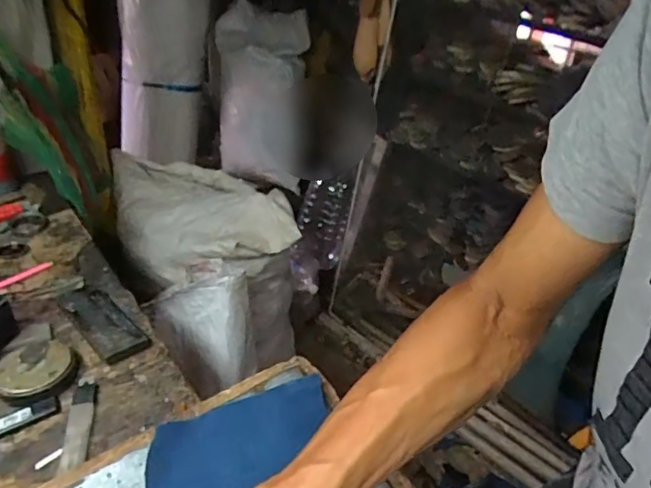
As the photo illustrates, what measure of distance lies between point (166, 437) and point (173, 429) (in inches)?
0.41

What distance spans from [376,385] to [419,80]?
148.9cm

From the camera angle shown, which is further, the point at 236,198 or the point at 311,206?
the point at 311,206

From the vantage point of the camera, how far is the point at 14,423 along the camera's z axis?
1.725ft

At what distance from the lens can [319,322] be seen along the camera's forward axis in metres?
1.94

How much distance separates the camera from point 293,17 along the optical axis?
6.833 feet

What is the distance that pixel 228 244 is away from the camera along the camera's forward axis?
1138 millimetres

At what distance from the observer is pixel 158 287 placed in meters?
1.16

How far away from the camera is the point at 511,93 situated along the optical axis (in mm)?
1394

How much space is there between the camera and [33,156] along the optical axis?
3.186ft

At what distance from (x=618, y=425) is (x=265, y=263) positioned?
3.044 ft

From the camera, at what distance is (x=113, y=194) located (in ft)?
4.03

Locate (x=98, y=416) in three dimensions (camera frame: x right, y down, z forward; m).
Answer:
(-0.235, 0.179, 0.541)

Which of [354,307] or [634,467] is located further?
[354,307]

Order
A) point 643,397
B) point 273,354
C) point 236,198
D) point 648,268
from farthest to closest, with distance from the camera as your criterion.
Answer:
point 273,354 → point 236,198 → point 643,397 → point 648,268

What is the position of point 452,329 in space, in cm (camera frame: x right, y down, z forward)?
(9.2, 6.2, 36.4)

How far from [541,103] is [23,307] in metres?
1.29

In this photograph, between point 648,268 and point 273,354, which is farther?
point 273,354

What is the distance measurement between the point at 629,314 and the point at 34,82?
1.00 meters

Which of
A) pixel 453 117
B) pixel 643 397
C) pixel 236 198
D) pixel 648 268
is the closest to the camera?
pixel 648 268

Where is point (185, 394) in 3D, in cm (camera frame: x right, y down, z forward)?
(-15.5, 16.7, 57.5)

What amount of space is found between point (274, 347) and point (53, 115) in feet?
2.60

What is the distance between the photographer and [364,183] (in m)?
1.80
